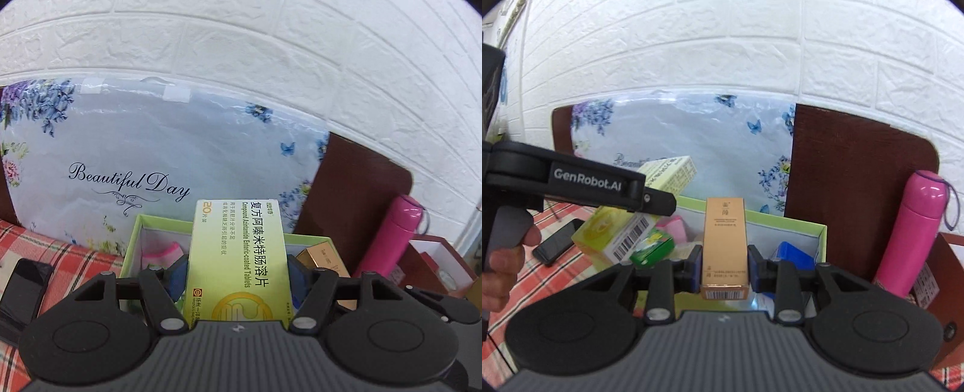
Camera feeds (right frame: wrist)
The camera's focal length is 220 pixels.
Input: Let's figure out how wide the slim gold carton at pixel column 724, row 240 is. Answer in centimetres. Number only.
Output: 2.7
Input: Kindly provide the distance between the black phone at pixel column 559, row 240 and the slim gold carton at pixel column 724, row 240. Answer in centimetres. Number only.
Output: 39.2
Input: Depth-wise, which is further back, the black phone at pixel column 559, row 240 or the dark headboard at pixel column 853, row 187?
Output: black phone
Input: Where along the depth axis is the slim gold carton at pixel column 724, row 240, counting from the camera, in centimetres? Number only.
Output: 14.1
